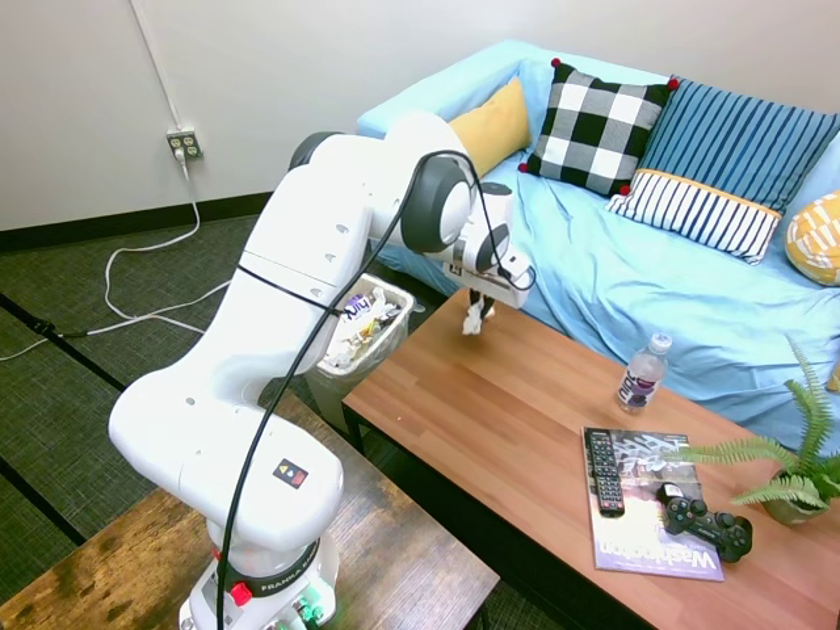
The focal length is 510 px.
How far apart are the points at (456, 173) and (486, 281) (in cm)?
57.3
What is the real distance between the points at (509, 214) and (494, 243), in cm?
9.3
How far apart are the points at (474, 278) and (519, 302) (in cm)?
11.2
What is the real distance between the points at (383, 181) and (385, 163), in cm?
2.1
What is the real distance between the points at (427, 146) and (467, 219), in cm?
12.1
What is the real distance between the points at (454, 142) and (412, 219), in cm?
15.1
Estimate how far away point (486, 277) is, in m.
1.086
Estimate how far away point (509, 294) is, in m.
1.067
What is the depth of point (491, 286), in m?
1.088
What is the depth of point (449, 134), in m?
0.612
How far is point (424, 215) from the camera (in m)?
0.518
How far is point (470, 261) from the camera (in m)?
0.920
